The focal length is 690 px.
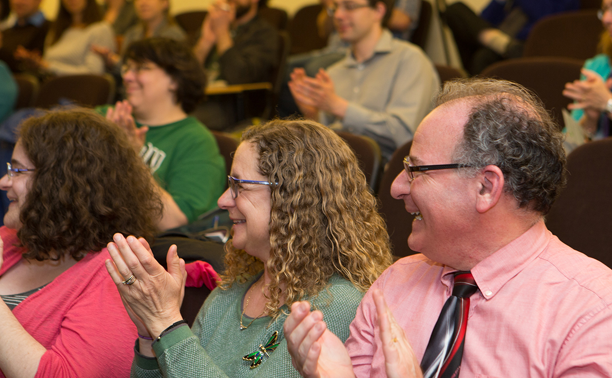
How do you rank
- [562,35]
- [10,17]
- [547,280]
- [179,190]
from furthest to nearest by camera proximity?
[10,17]
[562,35]
[179,190]
[547,280]

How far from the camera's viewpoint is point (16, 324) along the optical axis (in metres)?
1.44

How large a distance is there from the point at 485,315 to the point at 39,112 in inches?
67.1

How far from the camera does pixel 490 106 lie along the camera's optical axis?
46.1 inches

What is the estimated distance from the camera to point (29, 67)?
5.17m

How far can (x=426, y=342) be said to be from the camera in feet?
3.90

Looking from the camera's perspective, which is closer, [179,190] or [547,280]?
[547,280]

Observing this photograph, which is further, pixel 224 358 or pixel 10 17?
pixel 10 17

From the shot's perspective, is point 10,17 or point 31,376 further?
point 10,17

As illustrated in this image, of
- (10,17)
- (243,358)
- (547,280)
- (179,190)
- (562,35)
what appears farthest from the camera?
(10,17)

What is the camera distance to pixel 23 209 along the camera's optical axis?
1.66m

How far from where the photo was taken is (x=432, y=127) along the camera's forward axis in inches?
47.8

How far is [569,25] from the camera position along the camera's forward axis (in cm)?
369

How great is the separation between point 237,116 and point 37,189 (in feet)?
7.89

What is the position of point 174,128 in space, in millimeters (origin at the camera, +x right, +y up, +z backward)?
(-498, 230, -2652)

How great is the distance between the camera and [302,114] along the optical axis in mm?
3559

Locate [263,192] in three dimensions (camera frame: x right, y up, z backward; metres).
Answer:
(-0.09, -0.01, -1.42)

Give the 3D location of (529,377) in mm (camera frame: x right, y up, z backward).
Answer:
(341, -288, -1040)

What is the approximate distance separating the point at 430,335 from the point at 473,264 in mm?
143

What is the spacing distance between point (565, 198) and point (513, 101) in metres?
0.78

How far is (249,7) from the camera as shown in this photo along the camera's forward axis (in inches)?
178

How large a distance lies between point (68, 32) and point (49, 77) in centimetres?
59

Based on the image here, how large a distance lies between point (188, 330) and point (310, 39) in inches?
167
